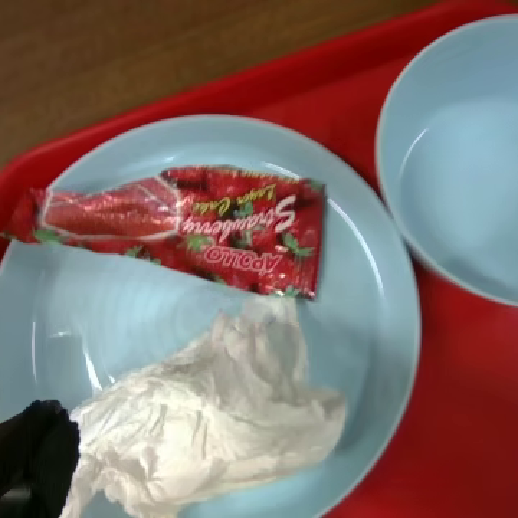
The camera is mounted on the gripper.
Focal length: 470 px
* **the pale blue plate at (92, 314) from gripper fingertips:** 0.15m.
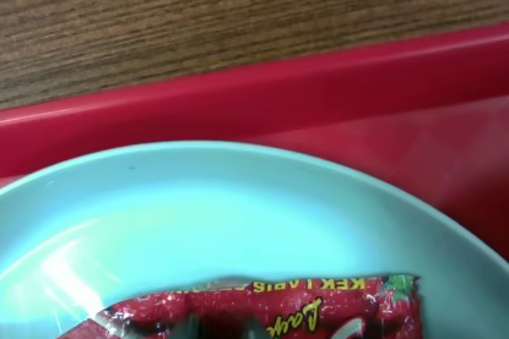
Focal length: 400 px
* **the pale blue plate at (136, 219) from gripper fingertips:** 0.03m.
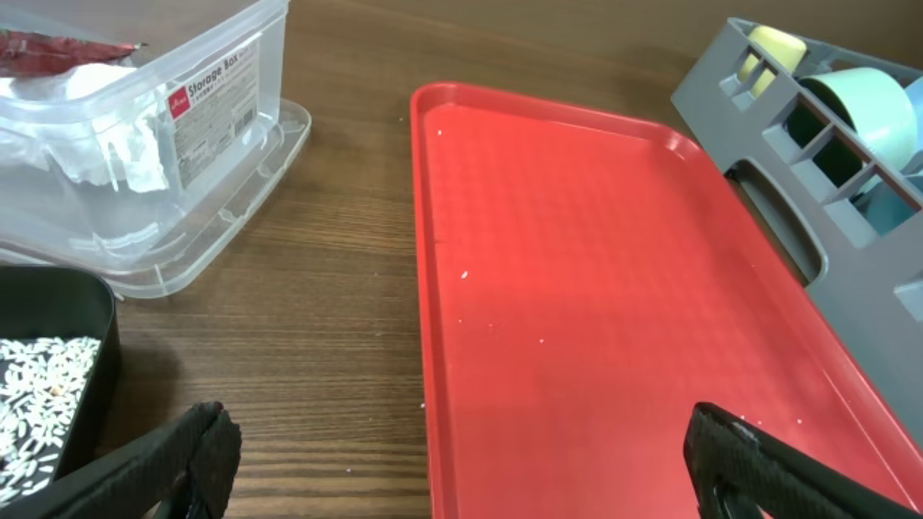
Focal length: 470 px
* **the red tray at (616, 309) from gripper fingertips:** 0.23m.
